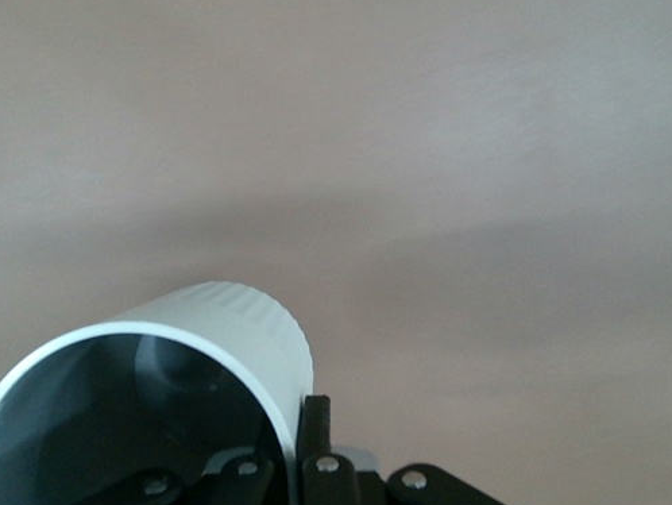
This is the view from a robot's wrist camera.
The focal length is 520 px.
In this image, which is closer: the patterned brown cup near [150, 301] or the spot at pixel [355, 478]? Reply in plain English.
I don't see the patterned brown cup anywhere in the frame.

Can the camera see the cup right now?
yes

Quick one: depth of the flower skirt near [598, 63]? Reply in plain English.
No flower skirt in view, so I can't say.

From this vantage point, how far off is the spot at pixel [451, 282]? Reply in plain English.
Around 344mm.

